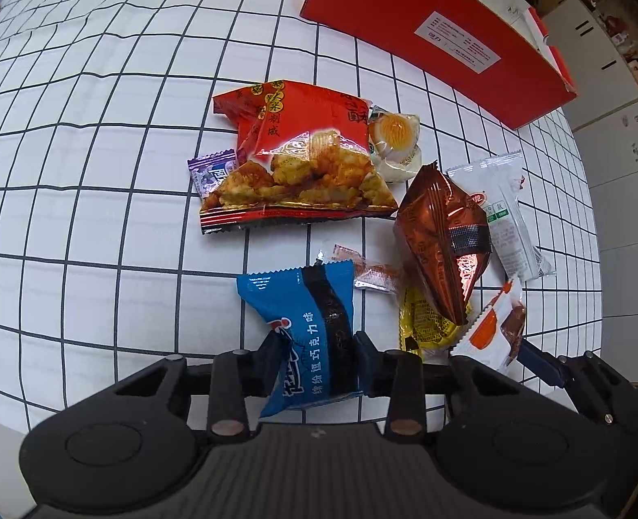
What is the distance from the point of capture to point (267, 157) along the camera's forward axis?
0.429 ft

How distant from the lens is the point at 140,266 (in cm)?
15.3

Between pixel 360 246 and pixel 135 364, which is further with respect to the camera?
pixel 360 246

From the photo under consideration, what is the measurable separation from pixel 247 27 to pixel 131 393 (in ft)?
0.89

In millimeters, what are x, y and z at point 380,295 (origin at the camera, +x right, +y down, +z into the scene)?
(41, 24, 199)

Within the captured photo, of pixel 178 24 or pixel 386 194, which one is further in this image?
pixel 178 24

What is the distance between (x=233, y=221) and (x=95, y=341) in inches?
4.28

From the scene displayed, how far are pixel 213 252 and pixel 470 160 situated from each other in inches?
9.38

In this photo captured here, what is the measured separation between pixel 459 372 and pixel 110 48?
0.996ft

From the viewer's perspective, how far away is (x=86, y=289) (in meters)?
0.14

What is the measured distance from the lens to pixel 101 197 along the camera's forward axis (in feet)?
0.49

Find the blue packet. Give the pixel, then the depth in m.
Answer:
(306, 319), 0.137 m

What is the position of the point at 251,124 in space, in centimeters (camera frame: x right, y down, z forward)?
(-3.9, -7.8, 16.1)

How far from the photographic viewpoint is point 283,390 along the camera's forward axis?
136 mm

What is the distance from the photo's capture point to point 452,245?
14.4 cm

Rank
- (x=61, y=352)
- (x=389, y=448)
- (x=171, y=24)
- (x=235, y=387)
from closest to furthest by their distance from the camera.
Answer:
(x=389, y=448) < (x=235, y=387) < (x=61, y=352) < (x=171, y=24)

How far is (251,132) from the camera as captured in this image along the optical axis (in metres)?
0.15

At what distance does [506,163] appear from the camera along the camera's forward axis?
21.3cm
